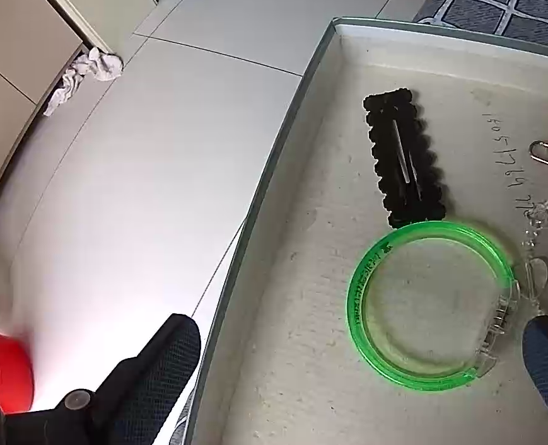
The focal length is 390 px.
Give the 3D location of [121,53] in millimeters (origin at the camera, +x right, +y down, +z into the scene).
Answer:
(-585, -590, 1252)

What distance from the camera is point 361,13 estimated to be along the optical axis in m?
0.968

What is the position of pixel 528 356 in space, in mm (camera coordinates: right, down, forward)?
(69, 39, 87)

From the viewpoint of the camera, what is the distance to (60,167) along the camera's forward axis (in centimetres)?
116.0

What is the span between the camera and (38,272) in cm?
106.1

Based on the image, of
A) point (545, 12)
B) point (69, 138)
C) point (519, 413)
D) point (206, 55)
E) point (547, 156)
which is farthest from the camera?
point (69, 138)

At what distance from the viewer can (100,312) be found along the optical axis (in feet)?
3.071

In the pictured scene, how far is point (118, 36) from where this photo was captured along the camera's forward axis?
4.138 ft

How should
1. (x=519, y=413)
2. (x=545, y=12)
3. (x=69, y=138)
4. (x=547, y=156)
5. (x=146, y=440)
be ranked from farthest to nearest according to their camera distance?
(x=69, y=138), (x=545, y=12), (x=547, y=156), (x=519, y=413), (x=146, y=440)

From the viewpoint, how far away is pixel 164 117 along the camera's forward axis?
1.059 m

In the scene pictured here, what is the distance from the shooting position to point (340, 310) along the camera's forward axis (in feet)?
0.594

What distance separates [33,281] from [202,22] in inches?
38.81

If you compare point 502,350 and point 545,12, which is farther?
point 545,12

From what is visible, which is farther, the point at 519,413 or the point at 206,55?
the point at 206,55

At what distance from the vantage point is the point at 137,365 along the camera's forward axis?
0.278 ft

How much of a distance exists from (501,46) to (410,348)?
165 millimetres

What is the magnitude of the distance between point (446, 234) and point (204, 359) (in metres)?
0.123

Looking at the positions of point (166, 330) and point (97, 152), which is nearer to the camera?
point (166, 330)

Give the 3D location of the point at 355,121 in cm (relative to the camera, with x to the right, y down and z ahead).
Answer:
(4.5, -5.7, 21.1)

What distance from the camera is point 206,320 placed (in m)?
0.835

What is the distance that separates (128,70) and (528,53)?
128.9 centimetres

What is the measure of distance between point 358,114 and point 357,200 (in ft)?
0.175

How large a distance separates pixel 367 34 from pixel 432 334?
0.167 metres
